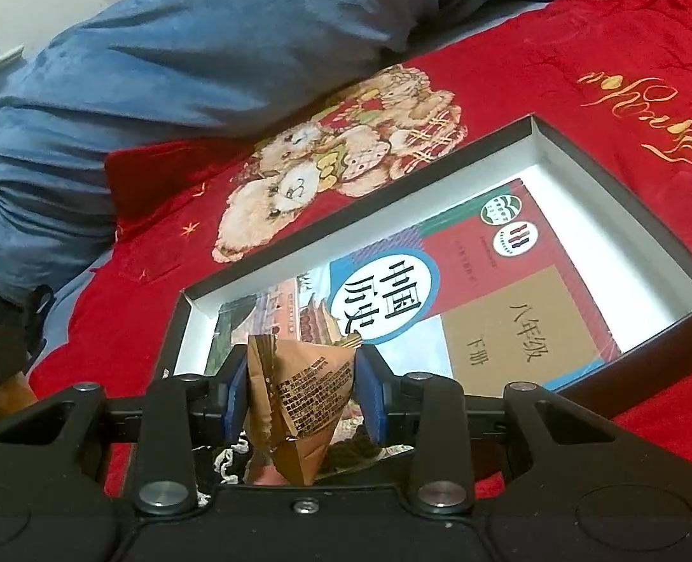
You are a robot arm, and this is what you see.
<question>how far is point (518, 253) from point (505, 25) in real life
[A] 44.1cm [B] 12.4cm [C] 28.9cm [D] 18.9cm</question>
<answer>A</answer>
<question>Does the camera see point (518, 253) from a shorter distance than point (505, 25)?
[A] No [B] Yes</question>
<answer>B</answer>
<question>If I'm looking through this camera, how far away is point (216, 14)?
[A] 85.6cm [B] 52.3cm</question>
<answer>B</answer>
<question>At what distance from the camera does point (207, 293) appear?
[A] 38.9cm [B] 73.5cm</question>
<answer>A</answer>
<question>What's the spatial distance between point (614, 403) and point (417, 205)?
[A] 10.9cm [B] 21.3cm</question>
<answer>B</answer>
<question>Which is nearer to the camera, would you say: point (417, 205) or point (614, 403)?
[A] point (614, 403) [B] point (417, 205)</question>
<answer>A</answer>
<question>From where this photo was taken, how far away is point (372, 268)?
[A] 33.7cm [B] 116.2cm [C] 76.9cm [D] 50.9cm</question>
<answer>A</answer>
